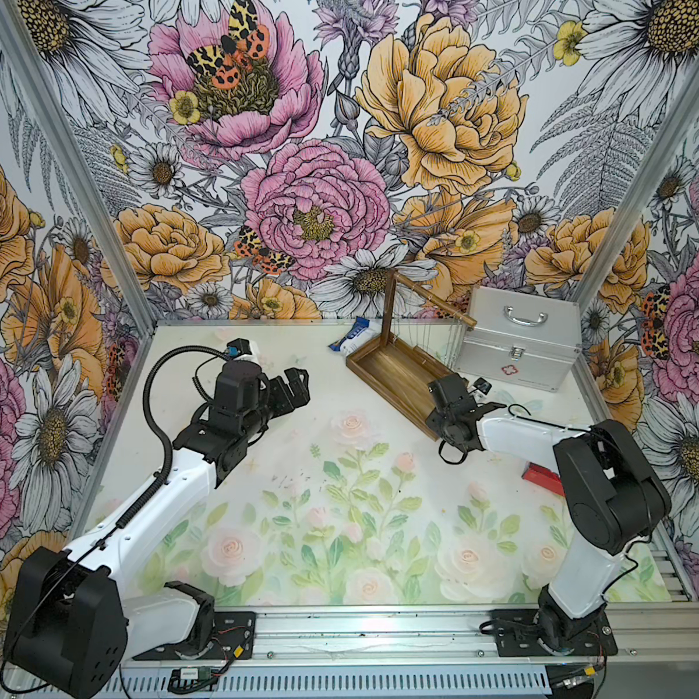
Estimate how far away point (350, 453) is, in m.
0.982
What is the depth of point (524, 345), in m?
1.009
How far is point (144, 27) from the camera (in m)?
0.757
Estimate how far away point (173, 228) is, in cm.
104.8
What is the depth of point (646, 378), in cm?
98.0
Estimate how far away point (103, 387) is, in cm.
106.1
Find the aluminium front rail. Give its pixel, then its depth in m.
(308, 635), 0.769 m
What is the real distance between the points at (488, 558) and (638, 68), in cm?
94.7
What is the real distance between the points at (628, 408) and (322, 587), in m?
0.802
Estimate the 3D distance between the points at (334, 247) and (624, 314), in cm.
71.1
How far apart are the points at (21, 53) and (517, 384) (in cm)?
118.4
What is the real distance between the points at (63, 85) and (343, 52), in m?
0.521
